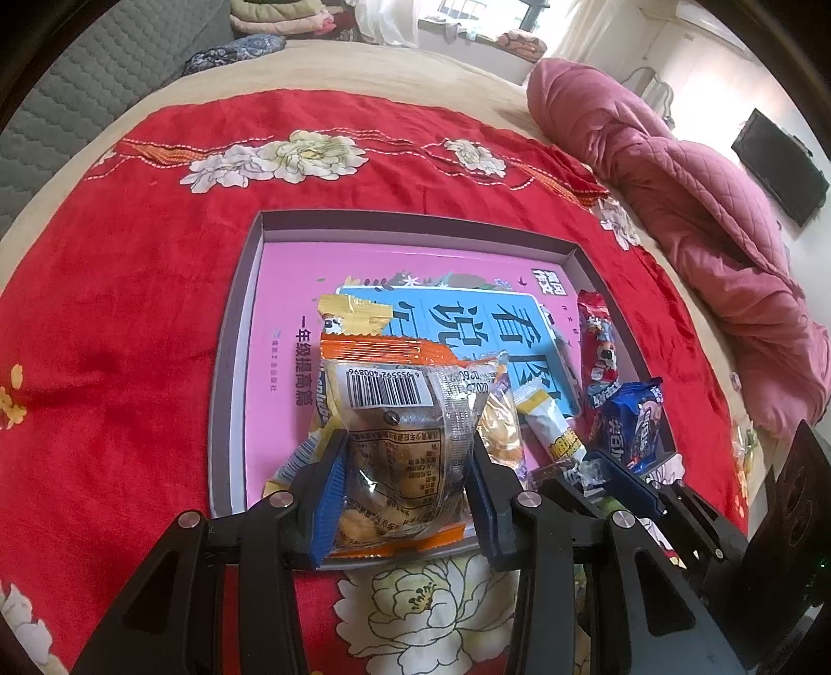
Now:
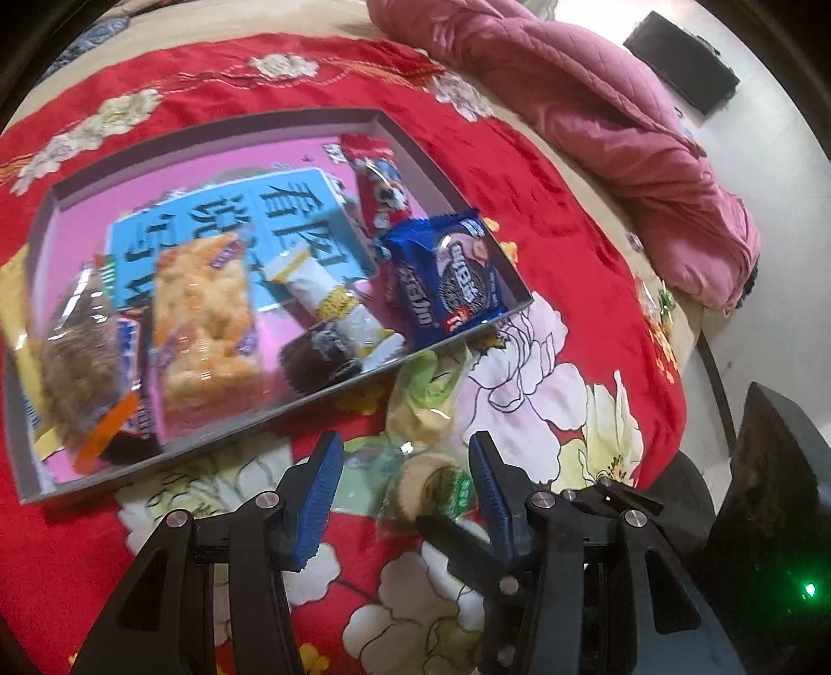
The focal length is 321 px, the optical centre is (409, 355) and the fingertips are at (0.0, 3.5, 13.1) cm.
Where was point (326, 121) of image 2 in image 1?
[535, 245]
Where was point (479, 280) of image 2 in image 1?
[651, 435]
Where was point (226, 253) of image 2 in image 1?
[502, 385]
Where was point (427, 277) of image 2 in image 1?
[628, 433]
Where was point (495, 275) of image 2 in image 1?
[658, 431]
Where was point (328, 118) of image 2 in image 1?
[537, 242]
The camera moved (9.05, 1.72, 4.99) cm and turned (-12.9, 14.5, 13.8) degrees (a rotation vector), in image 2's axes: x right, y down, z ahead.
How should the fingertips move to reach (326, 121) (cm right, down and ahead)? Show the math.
Match in image 1: (535, 245)
Lens distortion: too large to triangulate
Depth: about 21.9 cm
Right of the camera: about -7.2 cm
Down from the camera: about -20.5 cm
Offset = (right, down, depth) - fingertips = (-7.2, -20.5, 21.9) - (0.0, 3.5, 13.1) = (-7.2, -24.0, 8.8) cm
Between the fingers? no
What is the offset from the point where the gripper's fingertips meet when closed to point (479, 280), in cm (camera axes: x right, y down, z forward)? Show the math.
Match in image 1: (651, 435)
Lens distortion: too large to triangulate
Depth: about 17.5 cm
Right of the camera: about 4.0 cm
Down from the camera: about -4.3 cm
Offset = (right, down, depth) - fingertips = (4.0, -4.3, 17.5) - (0.0, 3.5, 13.1) = (4.0, -7.8, 4.4) cm
Between the fingers? no
